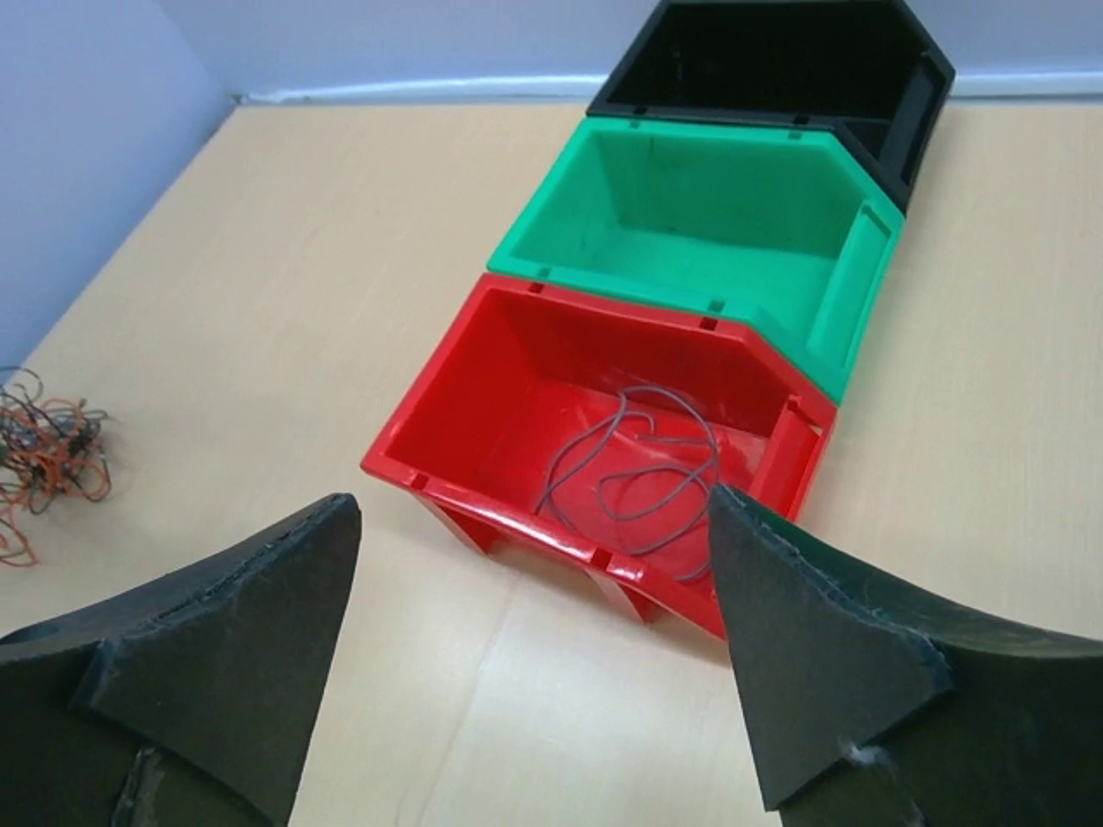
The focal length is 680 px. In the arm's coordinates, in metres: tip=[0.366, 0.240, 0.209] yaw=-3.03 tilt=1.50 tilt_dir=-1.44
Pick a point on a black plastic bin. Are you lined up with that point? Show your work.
Black plastic bin: pixel (855, 69)
Where the gripper would land if it went straight down: (667, 701)
Gap right in the picture: about 0.160 m
Gap up in the picture: about 0.332 m
Picture right, in the arm's axes = (cos(yaw), sin(yaw)) = (cos(-3.03), sin(-3.03)) = (-0.994, -0.111)
Picture up, in the arm's axes = (-sin(yaw), cos(yaw)) = (0.111, -0.994)
Move = gap right * picture right + gap up * picture up = 0.160 * (-0.994, -0.111) + 0.332 * (0.111, -0.994) = (-0.122, -0.348) m
Goal = tip + move = (0.366, 0.240) + (-0.122, -0.348) = (0.244, -0.108) m
Length of the move = sqrt((-0.122)^2 + (-0.348)^2) = 0.369 m
Lined up (within 0.02 m)? 0.369 >= 0.02, so no
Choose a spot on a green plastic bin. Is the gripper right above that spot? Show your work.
Green plastic bin: pixel (752, 224)
Where the gripper would land if it went straight down: (667, 701)
Gap right in the picture: about 0.082 m
Gap up in the picture: about 0.243 m
Picture right, in the arm's axes = (cos(yaw), sin(yaw)) = (cos(-3.03), sin(-3.03)) = (-0.994, -0.111)
Picture up, in the arm's axes = (-sin(yaw), cos(yaw)) = (0.111, -0.994)
Move = gap right * picture right + gap up * picture up = 0.082 * (-0.994, -0.111) + 0.243 * (0.111, -0.994) = (-0.055, -0.251) m
Goal = tip + move = (0.366, 0.240) + (-0.055, -0.251) = (0.311, -0.011) m
Length of the move = sqrt((-0.055)^2 + (-0.251)^2) = 0.257 m
Lined up (within 0.02 m)? 0.257 >= 0.02, so no
